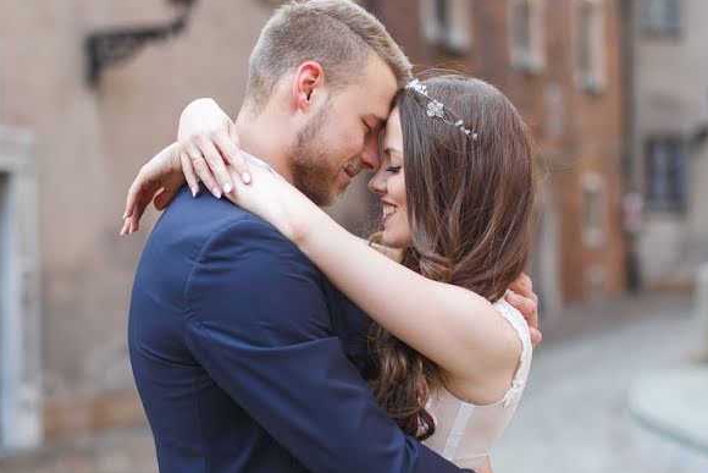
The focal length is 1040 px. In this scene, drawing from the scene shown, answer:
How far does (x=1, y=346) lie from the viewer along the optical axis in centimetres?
939

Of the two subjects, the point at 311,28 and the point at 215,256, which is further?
the point at 311,28

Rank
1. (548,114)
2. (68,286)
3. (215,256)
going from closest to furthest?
(215,256) → (68,286) → (548,114)

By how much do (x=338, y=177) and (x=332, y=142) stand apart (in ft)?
0.34

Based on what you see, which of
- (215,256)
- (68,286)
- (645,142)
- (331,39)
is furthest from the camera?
(645,142)

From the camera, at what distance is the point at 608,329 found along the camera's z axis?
56.8ft

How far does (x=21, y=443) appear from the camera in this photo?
9269mm

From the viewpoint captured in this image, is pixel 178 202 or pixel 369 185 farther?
pixel 369 185

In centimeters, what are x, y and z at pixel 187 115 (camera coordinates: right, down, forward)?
(-35, -26, 223)

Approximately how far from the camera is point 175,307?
1.73m

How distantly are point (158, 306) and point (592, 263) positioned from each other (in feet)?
68.2

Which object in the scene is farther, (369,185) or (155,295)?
(369,185)

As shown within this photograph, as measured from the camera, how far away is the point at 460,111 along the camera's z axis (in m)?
2.07

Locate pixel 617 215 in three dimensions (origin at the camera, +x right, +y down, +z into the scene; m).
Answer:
(5.87, -0.46, 23.09)

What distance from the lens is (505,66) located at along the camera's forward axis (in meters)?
18.5

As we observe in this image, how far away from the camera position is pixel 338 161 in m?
2.13

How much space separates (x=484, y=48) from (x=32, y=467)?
38.3 feet

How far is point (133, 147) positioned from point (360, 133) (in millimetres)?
8632

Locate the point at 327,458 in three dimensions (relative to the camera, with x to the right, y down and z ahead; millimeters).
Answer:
(-41, 350, 1651)

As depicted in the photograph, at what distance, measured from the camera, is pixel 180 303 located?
1.72m

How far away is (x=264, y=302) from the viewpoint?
1658mm

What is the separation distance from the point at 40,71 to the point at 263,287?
8442 millimetres

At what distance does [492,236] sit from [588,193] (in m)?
20.7
